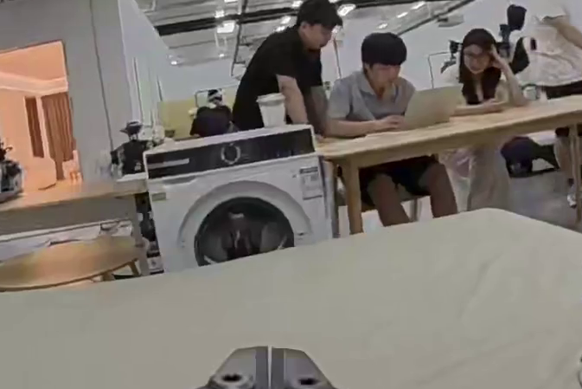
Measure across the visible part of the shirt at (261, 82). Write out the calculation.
Actual span ≈ 46.9 cm
Edge pixels: (233, 102), (309, 51)
Span in the image = sqrt((309 - 233)^2 + (102 - 51)^2) = 92 px
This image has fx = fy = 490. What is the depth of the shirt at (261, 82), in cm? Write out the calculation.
Depth = focal length * actual span / span in the image = 490 * 46.9 / 92 = 249.8 cm
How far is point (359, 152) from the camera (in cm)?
170.8
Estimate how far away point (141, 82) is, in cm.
725.0
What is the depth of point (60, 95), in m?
6.551
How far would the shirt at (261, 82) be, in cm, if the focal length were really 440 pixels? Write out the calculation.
Depth = focal length * actual span / span in the image = 440 * 46.9 / 92 = 224.3 cm
